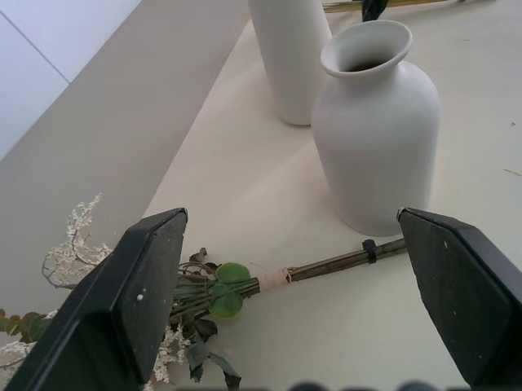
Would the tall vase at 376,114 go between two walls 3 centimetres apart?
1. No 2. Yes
1
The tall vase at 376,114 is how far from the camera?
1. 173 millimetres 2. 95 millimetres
1
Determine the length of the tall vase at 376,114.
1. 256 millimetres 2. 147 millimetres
2
